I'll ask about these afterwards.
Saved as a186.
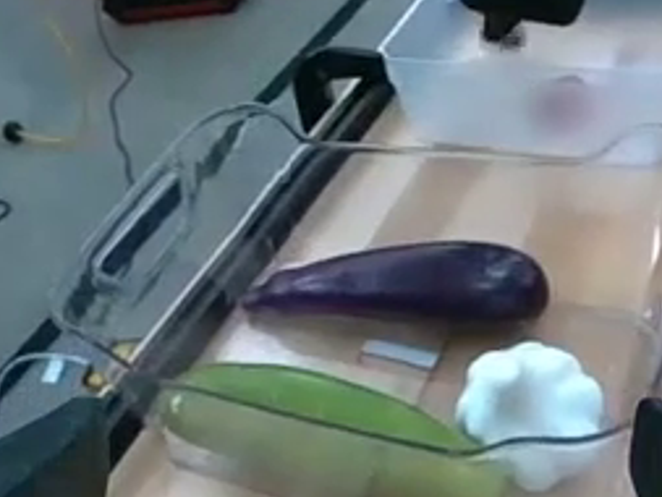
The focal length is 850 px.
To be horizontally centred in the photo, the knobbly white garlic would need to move left.
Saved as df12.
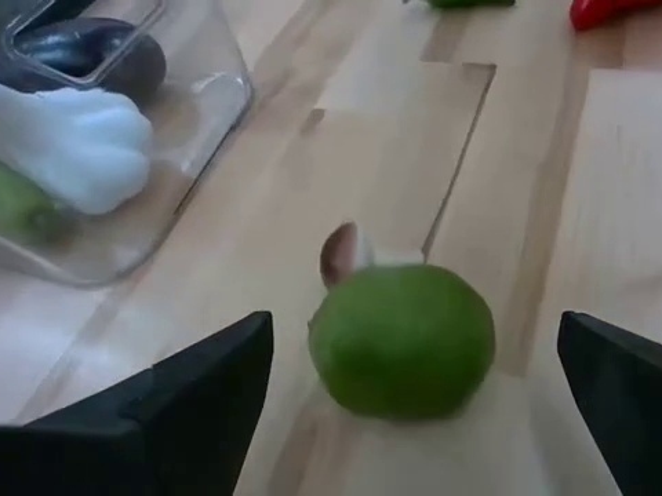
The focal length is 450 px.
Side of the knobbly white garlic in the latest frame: left.
